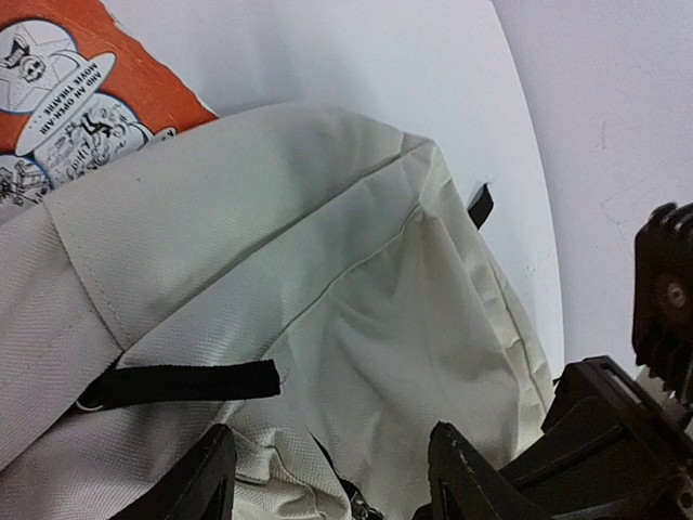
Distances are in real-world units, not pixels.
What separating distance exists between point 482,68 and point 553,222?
0.962 feet

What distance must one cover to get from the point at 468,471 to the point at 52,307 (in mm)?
109

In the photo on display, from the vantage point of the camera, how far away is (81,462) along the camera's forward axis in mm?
72

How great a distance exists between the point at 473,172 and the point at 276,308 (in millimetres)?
274

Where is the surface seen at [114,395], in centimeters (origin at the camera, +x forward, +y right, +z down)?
(8.3, -6.1, 3.9)

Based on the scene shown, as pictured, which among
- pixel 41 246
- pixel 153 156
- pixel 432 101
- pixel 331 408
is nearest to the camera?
pixel 41 246

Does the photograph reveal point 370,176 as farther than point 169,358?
Yes

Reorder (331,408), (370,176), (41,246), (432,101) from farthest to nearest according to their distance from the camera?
(432,101), (370,176), (331,408), (41,246)

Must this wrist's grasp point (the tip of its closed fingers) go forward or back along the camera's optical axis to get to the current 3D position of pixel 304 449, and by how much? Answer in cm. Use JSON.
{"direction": "forward", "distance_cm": 2.7}

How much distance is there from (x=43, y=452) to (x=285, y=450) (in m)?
0.080

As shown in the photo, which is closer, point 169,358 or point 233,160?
point 169,358

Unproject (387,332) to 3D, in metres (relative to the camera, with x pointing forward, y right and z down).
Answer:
(0.171, 0.024, 0.037)

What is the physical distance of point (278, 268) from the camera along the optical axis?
0.134m

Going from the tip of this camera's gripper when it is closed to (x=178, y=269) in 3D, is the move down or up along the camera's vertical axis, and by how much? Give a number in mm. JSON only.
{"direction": "up", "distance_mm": 47}

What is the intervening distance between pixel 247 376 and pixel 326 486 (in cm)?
6.2

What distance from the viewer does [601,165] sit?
46.2cm

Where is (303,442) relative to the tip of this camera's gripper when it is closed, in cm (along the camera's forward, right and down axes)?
(2.8, -1.3, 1.7)

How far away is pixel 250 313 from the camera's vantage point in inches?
4.78

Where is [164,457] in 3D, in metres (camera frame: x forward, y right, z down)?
(0.089, -0.051, 0.060)

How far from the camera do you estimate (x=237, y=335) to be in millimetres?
115

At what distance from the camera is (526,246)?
42.6 cm

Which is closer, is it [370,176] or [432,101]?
[370,176]

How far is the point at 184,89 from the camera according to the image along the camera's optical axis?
12.8 cm

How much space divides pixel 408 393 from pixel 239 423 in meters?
0.079

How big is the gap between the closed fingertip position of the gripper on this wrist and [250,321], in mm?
50

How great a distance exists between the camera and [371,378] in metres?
0.157

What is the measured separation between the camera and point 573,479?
8.3 cm
